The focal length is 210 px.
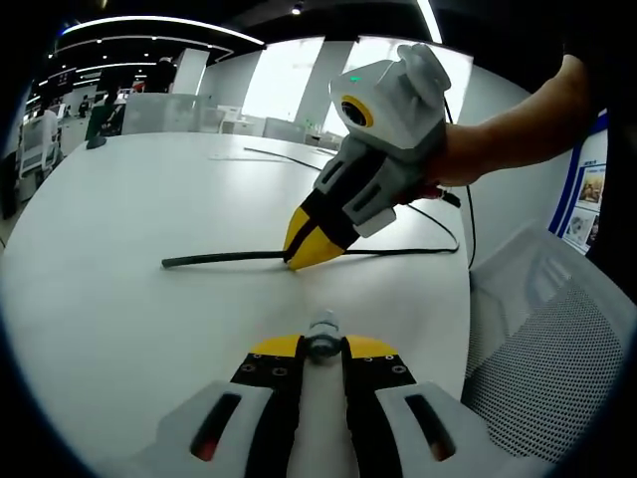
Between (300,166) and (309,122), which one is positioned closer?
(300,166)

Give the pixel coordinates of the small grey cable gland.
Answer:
(323, 336)

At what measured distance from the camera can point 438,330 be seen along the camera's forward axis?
173mm

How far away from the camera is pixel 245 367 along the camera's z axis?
71 mm

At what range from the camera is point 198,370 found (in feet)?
0.281

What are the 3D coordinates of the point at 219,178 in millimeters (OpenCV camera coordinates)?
(-187, -114, 340)

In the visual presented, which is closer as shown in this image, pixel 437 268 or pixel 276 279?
pixel 276 279

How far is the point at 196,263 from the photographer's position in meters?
0.151

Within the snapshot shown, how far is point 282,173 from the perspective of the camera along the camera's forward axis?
0.490m

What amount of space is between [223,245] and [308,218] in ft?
0.286

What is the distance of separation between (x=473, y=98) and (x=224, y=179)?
2.819 m

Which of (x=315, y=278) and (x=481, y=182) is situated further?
(x=481, y=182)

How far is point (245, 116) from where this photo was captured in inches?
163.63

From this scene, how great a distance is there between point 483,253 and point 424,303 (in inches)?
98.48

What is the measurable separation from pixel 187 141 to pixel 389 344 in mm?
822

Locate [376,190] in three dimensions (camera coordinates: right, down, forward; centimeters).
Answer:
(4.2, -3.9, 15.4)

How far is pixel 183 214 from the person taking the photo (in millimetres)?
209

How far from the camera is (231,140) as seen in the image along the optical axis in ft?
2.570
